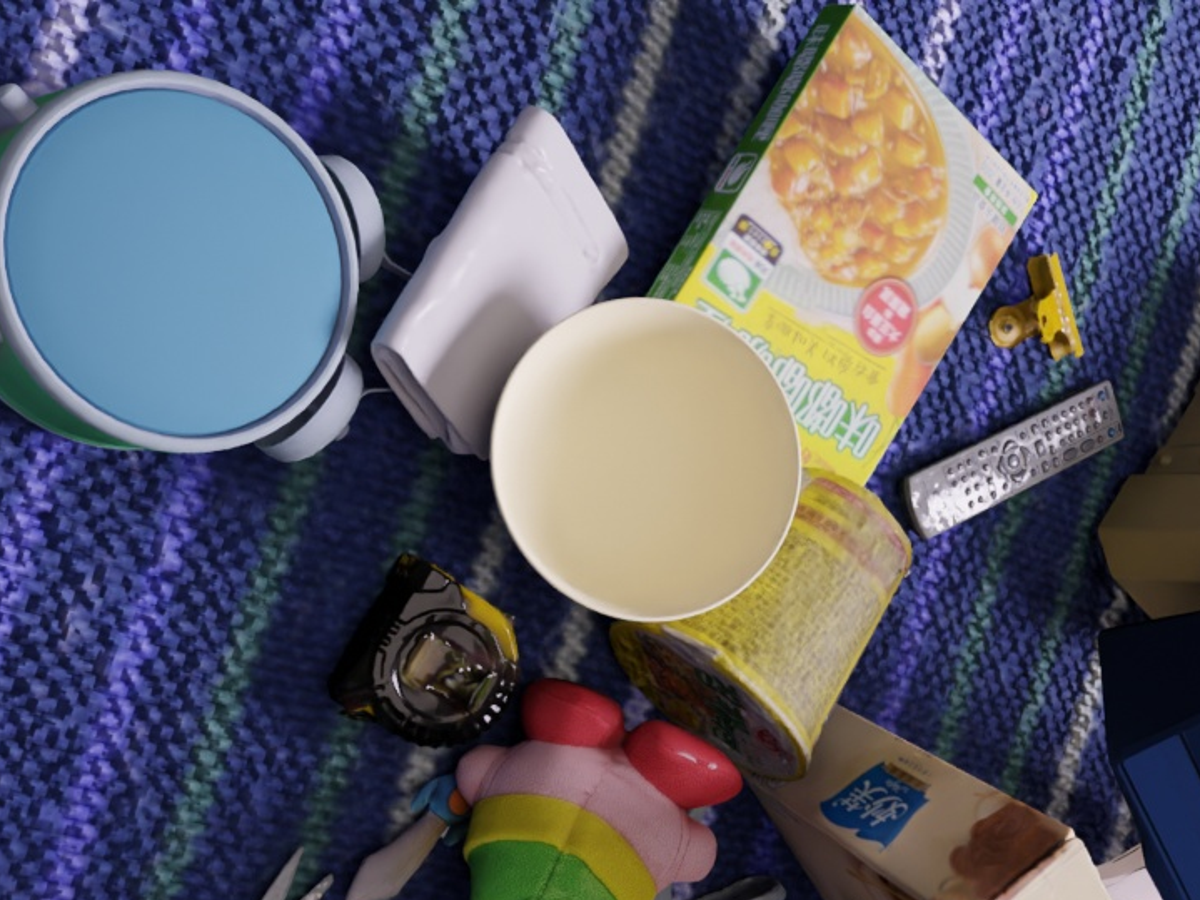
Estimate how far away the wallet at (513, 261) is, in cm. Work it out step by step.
Endpoints: (585, 165), (410, 416)
Real size ≈ 11.5 cm
Apparent size = √((585 − 410)² + (416 − 165)²) = 306 px
Focal length ≈ 1530 px
Distance = focal length × real size / apparent size = 1530 × 11.5 / 306 = 57.5 cm
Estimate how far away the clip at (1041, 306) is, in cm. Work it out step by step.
Endpoints: (1054, 253), (1055, 360)
Real size ≈ 5.1 cm
Apparent size = √((1055 − 1054)² + (360 − 253)²) = 107 px
Distance = focal length × real size / apparent size = 1530 × 5.1 / 107 = 72.9 cm
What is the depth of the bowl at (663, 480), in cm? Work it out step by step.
Endpoints: (645, 298), (645, 622)
Real size ≈ 12.5 cm
Apparent size = 622 − 298 = 324 px
Distance = focal length × real size / apparent size = 1530 × 12.5 / 324 = 59.0 cm
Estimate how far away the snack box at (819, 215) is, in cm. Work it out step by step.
Endpoints: (995, 150), (804, 461)
Real size ≈ 15.6 cm
Apparent size = √((995 − 804)² + (461 − 150)²) = 365 px
Distance = focal length × real size / apparent size = 1530 × 15.6 / 365 = 65.4 cm
